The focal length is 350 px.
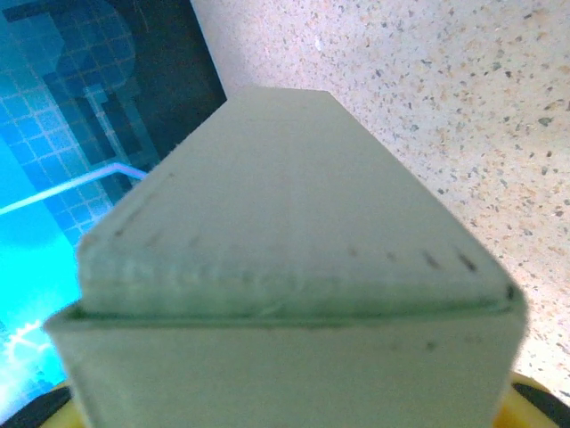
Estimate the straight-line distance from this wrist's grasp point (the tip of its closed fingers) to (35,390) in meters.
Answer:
0.938

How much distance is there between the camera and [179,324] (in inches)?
1.62

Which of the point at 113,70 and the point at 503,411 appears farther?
the point at 113,70

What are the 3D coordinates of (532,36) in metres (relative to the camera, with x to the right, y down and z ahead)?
(0.079, -0.059, 0.111)

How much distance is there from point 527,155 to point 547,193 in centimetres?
1.6

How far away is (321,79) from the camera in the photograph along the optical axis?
26.4cm

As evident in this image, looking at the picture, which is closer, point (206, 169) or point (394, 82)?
point (206, 169)

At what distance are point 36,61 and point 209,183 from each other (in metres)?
0.756

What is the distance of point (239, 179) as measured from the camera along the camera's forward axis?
63 mm

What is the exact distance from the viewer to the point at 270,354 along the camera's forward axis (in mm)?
41

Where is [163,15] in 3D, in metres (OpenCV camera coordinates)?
(-0.236, -0.387, 0.662)

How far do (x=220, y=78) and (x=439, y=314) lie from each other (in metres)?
0.685

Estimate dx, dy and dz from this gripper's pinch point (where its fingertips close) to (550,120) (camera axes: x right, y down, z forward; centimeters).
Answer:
(8.8, -6.7, 2.4)

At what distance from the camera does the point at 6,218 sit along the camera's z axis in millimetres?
663

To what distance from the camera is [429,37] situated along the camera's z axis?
150 mm

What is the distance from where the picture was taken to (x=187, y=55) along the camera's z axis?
0.693m

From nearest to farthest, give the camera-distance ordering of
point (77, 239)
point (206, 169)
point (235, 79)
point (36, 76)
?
point (206, 169)
point (235, 79)
point (36, 76)
point (77, 239)

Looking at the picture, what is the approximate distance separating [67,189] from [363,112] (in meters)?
0.666

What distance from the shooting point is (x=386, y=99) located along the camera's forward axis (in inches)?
7.80

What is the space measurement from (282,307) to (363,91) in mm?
204

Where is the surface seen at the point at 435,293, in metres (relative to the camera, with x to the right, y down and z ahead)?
(0.017, 0.009, 0.040)

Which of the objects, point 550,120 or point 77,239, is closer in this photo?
point 550,120

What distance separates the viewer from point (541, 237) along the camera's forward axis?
0.139 metres

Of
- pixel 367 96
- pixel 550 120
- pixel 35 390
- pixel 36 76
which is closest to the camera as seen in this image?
pixel 550 120

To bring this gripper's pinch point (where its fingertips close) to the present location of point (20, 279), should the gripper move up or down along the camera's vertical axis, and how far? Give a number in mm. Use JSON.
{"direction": "down", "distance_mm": 91}

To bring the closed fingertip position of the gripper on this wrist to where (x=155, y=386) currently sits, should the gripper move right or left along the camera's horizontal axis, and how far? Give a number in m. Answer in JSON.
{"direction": "left", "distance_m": 0.018}
